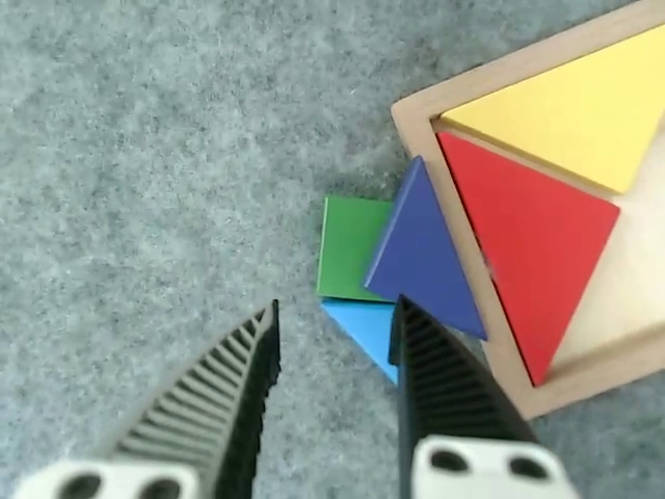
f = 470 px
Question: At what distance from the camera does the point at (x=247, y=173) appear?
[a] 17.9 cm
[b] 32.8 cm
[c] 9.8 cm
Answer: a

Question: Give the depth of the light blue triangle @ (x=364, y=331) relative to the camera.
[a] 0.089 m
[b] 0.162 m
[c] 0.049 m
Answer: b

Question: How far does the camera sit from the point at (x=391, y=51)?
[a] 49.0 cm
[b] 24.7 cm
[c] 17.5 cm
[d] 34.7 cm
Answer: c

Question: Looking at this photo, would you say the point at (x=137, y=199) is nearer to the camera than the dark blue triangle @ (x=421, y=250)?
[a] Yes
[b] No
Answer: b

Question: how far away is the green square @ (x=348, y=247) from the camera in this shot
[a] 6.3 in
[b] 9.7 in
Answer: a

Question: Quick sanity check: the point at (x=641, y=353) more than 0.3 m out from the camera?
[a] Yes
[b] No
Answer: b

